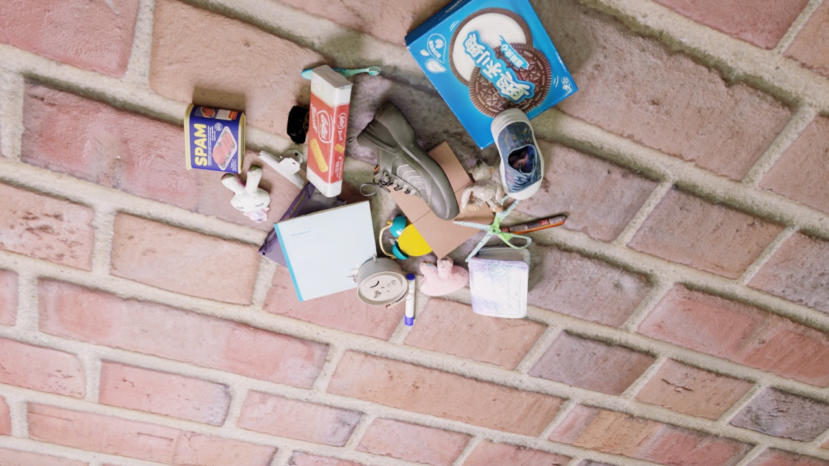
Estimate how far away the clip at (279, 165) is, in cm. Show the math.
Endpoints: (260, 151), (304, 185)
Actual size ≈ 10.2 cm
Apparent size = √((304 − 260)² + (185 − 151)²) = 56 px
Focal length ≈ 590 px
Distance = focal length × actual size / apparent size = 590 × 10.2 / 56 = 107.5 cm
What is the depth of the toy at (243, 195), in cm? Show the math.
Endpoints: (249, 168), (264, 221)
Actual size ≈ 10.5 cm
Apparent size = √((264 − 249)² + (221 − 168)²) = 55 px
Distance = focal length × actual size / apparent size = 590 × 10.5 / 55 = 112.6 cm
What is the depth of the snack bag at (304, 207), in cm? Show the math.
Endpoints: (323, 195), (273, 261)
Actual size ≈ 16.3 cm
Apparent size = √((323 − 273)² + (261 − 195)²) = 83 px
Distance = focal length × actual size / apparent size = 590 × 16.3 / 83 = 115.9 cm
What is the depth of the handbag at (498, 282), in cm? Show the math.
Endpoints: (498, 246), (498, 317)
Actual size ≈ 15.2 cm
Apparent size = 317 − 246 = 71 px
Distance = focal length × actual size / apparent size = 590 × 15.2 / 71 = 126.3 cm
